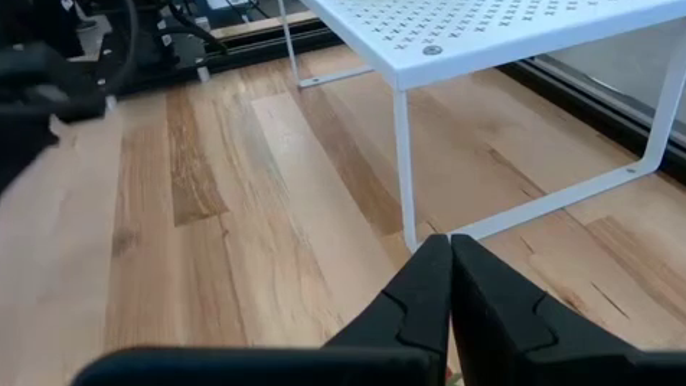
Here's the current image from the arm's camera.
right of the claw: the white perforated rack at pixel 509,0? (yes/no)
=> yes
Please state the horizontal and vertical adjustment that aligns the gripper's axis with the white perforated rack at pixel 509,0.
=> right by 2.1in and up by 2.1in
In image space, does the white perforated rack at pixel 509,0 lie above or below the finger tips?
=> above
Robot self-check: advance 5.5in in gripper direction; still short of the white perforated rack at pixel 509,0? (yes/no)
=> yes
